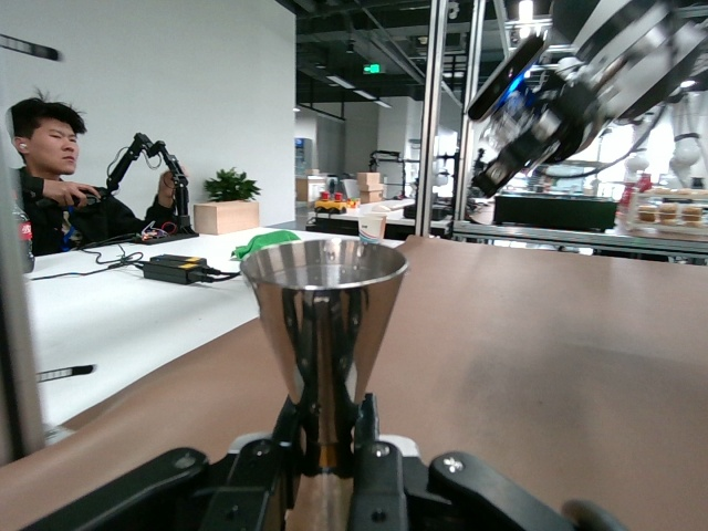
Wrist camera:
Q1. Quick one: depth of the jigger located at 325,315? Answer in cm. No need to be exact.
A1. The camera is 11 cm from the jigger located at 325,315.

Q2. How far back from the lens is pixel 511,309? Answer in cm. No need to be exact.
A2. About 68 cm from the camera.

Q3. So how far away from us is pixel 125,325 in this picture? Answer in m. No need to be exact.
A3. 0.58 m or so.

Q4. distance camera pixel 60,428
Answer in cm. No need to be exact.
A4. Around 31 cm.

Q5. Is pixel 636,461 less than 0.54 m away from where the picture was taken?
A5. Yes

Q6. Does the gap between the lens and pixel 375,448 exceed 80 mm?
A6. Yes

